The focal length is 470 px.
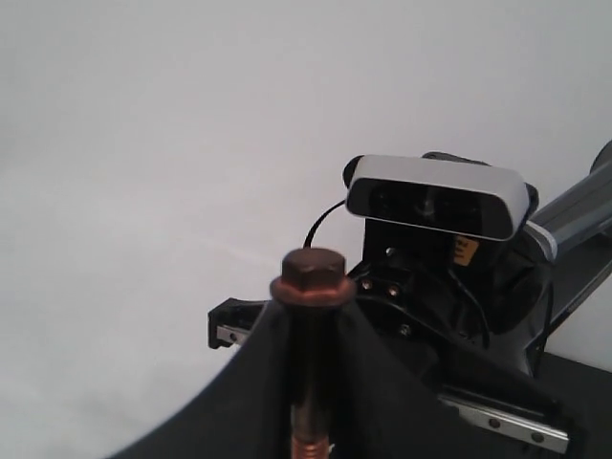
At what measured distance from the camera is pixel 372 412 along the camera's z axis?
70 millimetres

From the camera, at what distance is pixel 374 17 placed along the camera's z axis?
0.540m

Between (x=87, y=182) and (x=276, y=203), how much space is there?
0.268 metres

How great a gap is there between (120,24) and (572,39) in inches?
20.41

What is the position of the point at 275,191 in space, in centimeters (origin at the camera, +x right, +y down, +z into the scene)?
(-4.2, -2.4, 63.9)

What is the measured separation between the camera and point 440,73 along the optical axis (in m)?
0.555

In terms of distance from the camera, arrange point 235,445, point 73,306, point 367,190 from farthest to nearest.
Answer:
point 73,306, point 367,190, point 235,445

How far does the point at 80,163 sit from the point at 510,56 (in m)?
0.564

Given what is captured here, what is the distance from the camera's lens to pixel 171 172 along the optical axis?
2.117 feet

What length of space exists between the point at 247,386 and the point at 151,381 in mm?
458

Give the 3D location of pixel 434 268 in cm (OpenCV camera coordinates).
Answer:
(6.2, 2.9, 23.0)

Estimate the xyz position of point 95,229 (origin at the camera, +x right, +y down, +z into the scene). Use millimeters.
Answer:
(-293, 28, 658)

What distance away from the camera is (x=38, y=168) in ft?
2.195

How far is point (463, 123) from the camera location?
22.46 inches

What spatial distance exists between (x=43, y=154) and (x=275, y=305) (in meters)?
0.661

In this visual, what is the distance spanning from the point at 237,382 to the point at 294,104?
20.99 inches

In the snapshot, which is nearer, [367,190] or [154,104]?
[367,190]

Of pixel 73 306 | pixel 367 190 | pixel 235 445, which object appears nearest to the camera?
pixel 235 445

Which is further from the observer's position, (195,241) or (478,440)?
(195,241)

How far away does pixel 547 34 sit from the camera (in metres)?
0.521

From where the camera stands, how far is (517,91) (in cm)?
55.2

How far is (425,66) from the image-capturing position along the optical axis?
554mm

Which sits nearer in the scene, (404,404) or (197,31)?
(404,404)
